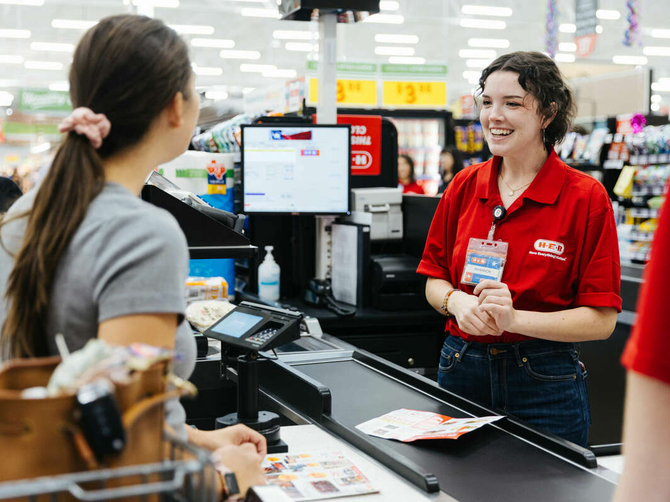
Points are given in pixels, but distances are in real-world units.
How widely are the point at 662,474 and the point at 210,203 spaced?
336 cm

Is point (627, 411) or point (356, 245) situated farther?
point (356, 245)

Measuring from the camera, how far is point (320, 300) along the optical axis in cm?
381

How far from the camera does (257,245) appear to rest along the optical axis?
409cm

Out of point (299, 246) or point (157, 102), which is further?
point (299, 246)

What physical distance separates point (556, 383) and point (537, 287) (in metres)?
0.27

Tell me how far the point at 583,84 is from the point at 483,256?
344 inches

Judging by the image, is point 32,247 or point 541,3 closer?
point 32,247

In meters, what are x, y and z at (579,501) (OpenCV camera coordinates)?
(0.50, 0.52, 1.50)

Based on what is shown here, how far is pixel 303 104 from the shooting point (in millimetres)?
4821

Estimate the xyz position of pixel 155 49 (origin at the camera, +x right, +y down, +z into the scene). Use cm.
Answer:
(-26, -29, 105)

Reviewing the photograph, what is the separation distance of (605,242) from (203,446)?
1.22 m

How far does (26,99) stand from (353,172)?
1091 centimetres

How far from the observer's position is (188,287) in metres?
3.15

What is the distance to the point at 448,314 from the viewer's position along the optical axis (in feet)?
7.06

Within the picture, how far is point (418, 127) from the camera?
405 inches

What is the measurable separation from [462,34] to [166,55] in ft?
58.0

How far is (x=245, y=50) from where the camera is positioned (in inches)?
675

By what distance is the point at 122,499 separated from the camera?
0.76 m

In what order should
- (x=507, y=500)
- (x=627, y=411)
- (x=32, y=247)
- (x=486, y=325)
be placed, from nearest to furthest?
(x=627, y=411) → (x=32, y=247) → (x=507, y=500) → (x=486, y=325)

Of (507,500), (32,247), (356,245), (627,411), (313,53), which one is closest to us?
(627,411)

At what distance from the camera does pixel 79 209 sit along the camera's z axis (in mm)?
988

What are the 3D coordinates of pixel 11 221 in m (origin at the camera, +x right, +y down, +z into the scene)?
(-0.47, -0.04, 1.06)
